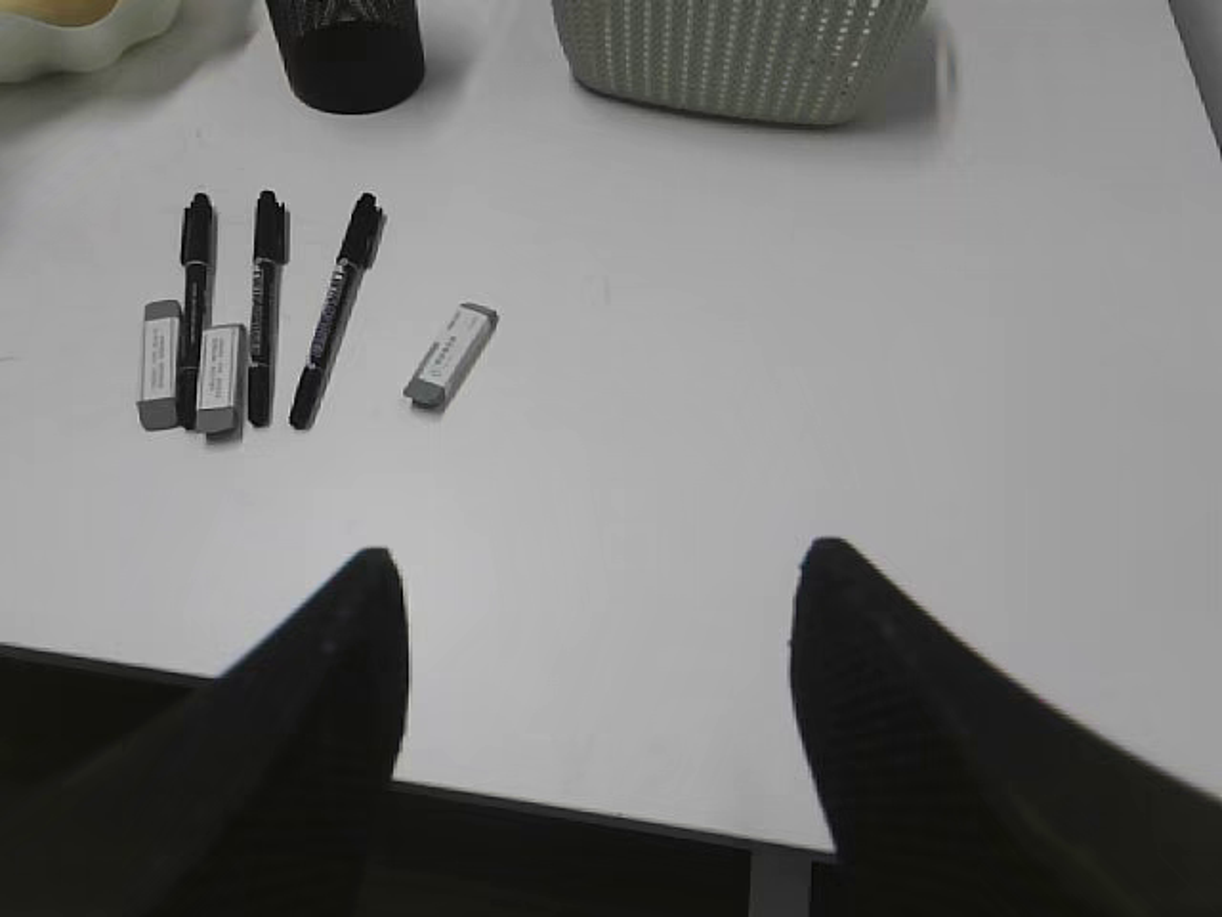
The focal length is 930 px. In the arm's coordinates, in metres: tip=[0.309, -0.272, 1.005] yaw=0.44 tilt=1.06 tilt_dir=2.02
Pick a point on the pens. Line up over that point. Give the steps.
Pens: pixel (260, 308)
Where the gripper would land: (611, 909)
Error right in the picture ≈ -0.153 m
Error up in the picture ≈ 0.243 m
Picture right, in the arm's axes = (cos(yaw), sin(yaw)) = (cos(0.44), sin(0.44)) = (0.905, 0.426)
Picture up, in the arm's axes = (-sin(yaw), cos(yaw)) = (-0.426, 0.905)
Move = error right · picture right + error up · picture up = -0.153 · (0.905, 0.426) + 0.243 · (-0.426, 0.905) = (-0.242, 0.155) m
Goal = tip + move = (0.309, -0.272) + (-0.242, 0.155) = (0.067, -0.117) m
Distance to move = √((-0.242)² + 0.155²) = 0.287 m
Lined up to begin with (within 0.02 m)? 0.287 ≥ 0.02, so no
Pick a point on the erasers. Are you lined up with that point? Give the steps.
Erasers: pixel (453, 356)
Where the gripper would land: (611, 909)
Error right in the picture ≈ -0.065 m
Error up in the picture ≈ 0.213 m
Picture right, in the arm's axes = (cos(yaw), sin(yaw)) = (cos(0.44), sin(0.44)) = (0.905, 0.426)
Picture up, in the arm's axes = (-sin(yaw), cos(yaw)) = (-0.426, 0.905)
Move = error right · picture right + error up · picture up = -0.065 · (0.905, 0.426) + 0.213 · (-0.426, 0.905) = (-0.150, 0.165) m
Goal = tip + move = (0.309, -0.272) + (-0.150, 0.165) = (0.159, -0.107) m
Distance to move = √((-0.150)² + 0.165²) = 0.223 m
Lined up (within 0.02 m)? 0.223 ≥ 0.02, so no
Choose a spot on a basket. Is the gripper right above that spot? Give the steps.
Basket: pixel (745, 46)
Where the gripper would land: (611, 909)
Error right in the picture ≈ 0.074 m
Error up in the picture ≈ 0.376 m
Picture right, in the arm's axes = (cos(yaw), sin(yaw)) = (cos(0.44), sin(0.44)) = (0.905, 0.426)
Picture up, in the arm's axes = (-sin(yaw), cos(yaw)) = (-0.426, 0.905)
Move = error right · picture right + error up · picture up = 0.074 · (0.905, 0.426) + 0.376 · (-0.426, 0.905) = (-0.093, 0.372) m
Goal = tip + move = (0.309, -0.272) + (-0.093, 0.372) = (0.216, 0.100) m
Distance to move = √((-0.093)² + 0.372²) = 0.383 m
Lined up (within 0.02 m)? 0.383 ≥ 0.02, so no
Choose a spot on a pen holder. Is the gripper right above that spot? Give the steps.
Pen holder: pixel (348, 46)
Where the gripper would land: (611, 909)
Error right in the picture ≈ -0.127 m
Error up in the picture ≈ 0.392 m
Picture right, in the arm's axes = (cos(yaw), sin(yaw)) = (cos(0.44), sin(0.44)) = (0.905, 0.426)
Picture up, in the arm's axes = (-sin(yaw), cos(yaw)) = (-0.426, 0.905)
Move = error right · picture right + error up · picture up = -0.127 · (0.905, 0.426) + 0.392 · (-0.426, 0.905) = (-0.282, 0.301) m
Goal = tip + move = (0.309, -0.272) + (-0.282, 0.301) = (0.027, 0.029) m
Distance to move = √((-0.282)² + 0.301²) = 0.412 m
Lined up (within 0.02 m)? 0.412 ≥ 0.02, so no
